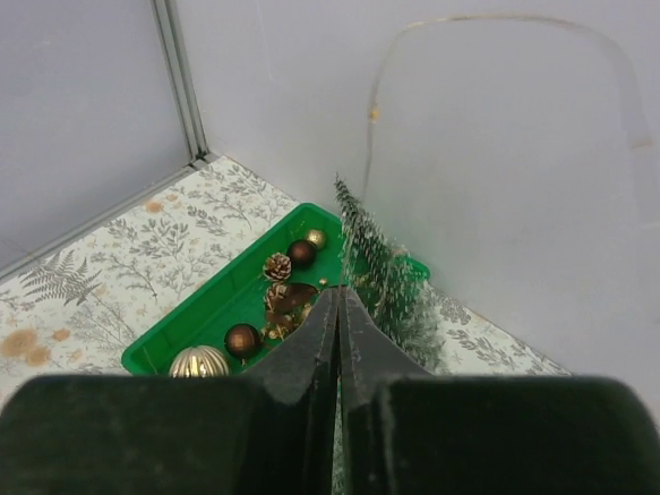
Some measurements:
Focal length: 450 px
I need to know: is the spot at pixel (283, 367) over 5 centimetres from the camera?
Yep
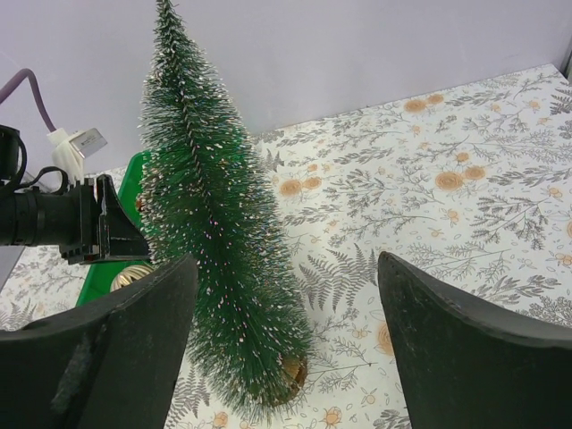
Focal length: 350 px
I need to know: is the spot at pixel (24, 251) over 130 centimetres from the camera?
Nope
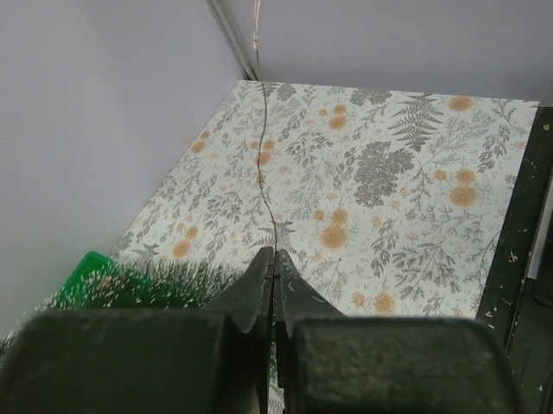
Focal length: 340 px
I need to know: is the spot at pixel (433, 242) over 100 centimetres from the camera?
Nope
